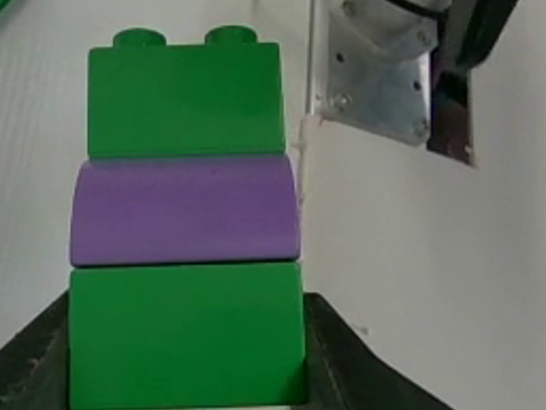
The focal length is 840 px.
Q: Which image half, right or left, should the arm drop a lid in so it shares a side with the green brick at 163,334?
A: left
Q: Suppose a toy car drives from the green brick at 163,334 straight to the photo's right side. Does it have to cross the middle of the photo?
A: yes
